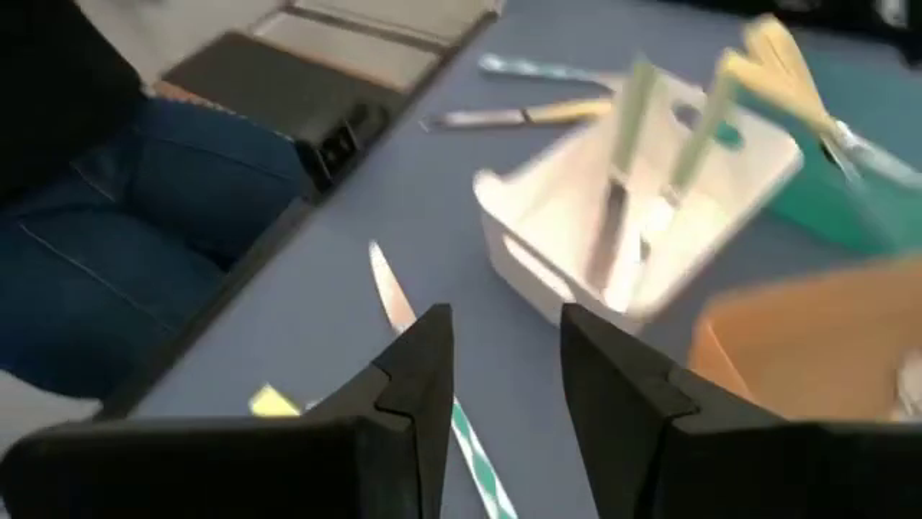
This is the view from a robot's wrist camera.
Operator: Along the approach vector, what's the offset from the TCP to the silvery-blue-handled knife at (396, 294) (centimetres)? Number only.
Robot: 22
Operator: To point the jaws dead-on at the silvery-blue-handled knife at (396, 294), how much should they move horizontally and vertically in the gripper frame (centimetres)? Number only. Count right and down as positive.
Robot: [-6, 9]
